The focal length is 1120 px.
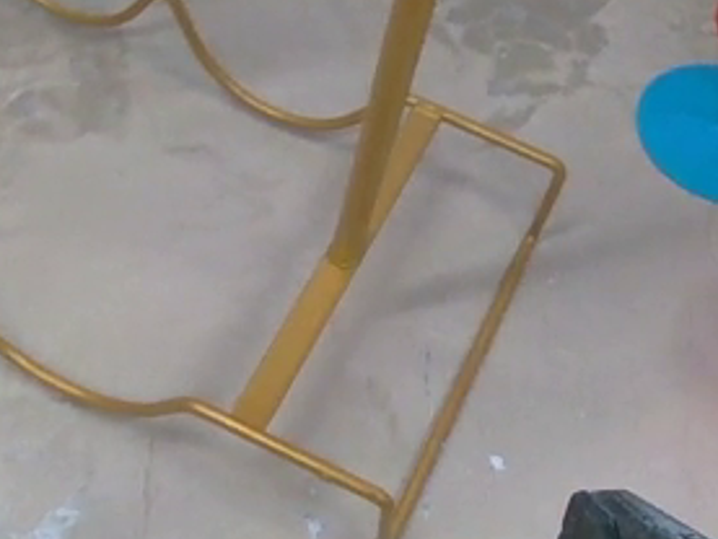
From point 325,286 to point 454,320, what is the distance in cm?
7.7

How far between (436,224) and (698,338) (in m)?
0.111

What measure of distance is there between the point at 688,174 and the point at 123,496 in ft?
0.886

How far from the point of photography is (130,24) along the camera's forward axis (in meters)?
0.479

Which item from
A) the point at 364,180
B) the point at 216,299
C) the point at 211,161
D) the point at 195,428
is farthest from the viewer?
the point at 211,161

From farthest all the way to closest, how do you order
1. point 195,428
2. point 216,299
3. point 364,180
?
1. point 216,299
2. point 195,428
3. point 364,180

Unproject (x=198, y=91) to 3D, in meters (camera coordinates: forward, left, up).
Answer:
(0.466, 0.068, 0.073)

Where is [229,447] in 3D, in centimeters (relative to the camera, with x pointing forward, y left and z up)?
(38.9, 4.6, -6.3)

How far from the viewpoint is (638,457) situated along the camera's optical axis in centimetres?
41.1

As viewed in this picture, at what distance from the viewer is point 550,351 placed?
0.428 metres

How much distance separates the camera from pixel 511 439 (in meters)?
0.407

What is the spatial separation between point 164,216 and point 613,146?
193 mm

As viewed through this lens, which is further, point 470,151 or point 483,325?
point 470,151

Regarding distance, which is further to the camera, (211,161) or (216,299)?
(211,161)

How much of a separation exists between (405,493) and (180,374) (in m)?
0.091

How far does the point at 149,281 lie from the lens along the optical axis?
417mm

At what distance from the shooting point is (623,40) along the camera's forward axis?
20.32 inches

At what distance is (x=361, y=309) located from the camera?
42.5cm

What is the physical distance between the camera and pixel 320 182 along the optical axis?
452 mm

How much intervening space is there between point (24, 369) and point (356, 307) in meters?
0.125

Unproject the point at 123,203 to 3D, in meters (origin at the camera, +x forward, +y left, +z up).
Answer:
(0.433, 0.093, 0.025)

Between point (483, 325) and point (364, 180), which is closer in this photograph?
point (364, 180)

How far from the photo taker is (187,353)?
404mm
